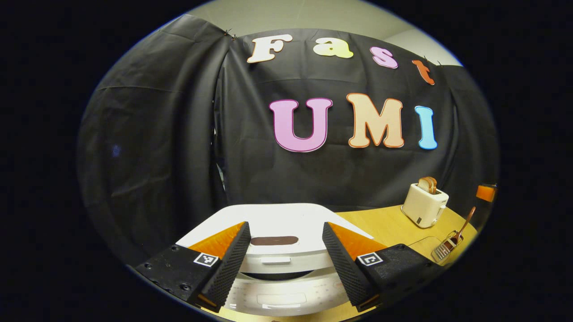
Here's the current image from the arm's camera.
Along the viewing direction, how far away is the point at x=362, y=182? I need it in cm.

64.1 centimeters.

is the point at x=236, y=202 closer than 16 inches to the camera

No.

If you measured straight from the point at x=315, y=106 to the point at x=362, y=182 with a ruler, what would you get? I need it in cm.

48.0 centimeters.

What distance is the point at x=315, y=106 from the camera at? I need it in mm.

597 millimeters.

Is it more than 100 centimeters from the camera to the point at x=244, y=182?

No.

